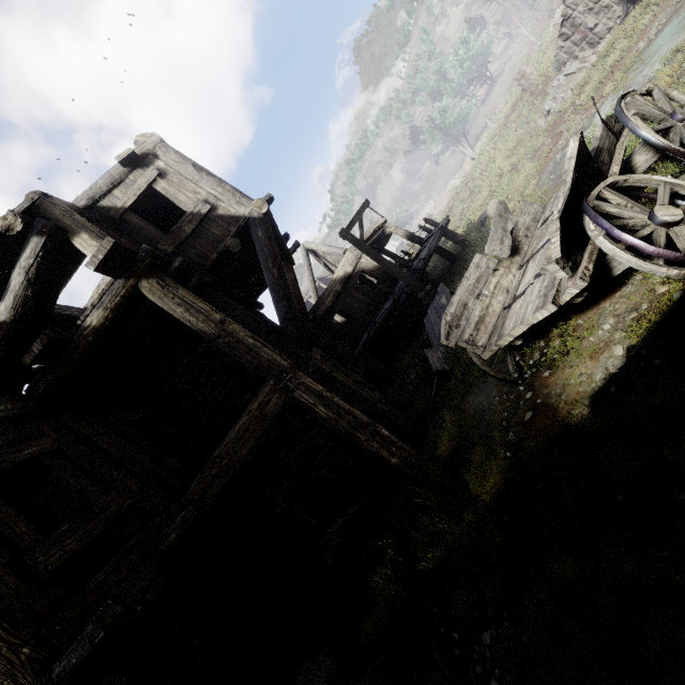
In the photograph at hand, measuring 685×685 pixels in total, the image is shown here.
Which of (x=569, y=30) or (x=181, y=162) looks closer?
(x=181, y=162)

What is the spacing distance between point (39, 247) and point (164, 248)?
2552 millimetres

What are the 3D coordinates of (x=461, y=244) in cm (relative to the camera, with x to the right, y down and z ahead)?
(545, -447, 1564)

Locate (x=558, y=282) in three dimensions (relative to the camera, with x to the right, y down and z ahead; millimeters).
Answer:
(1968, -552, 3125)

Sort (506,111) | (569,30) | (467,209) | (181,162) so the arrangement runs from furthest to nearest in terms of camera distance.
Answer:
(506,111), (467,209), (569,30), (181,162)

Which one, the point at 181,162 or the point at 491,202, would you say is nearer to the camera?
the point at 181,162

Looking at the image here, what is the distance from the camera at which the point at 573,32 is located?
1289cm

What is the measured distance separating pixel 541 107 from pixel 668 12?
34.2 ft

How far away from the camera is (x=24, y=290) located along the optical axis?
483cm

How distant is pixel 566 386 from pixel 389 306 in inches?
457

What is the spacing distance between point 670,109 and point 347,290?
14775 millimetres

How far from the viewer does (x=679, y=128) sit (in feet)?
11.2

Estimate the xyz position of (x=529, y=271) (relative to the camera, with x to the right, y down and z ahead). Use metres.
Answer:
(2.32, -0.88, 4.25)

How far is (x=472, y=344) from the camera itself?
408cm

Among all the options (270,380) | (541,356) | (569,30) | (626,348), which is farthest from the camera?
(569,30)

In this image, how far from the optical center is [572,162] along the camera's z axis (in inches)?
116

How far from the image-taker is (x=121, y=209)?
7.22 meters

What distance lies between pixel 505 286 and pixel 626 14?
14559 mm

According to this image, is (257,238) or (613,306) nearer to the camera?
(613,306)

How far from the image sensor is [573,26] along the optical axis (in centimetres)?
1270

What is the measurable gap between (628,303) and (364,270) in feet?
49.6

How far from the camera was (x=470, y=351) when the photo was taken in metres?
4.46

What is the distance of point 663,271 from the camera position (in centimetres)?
244
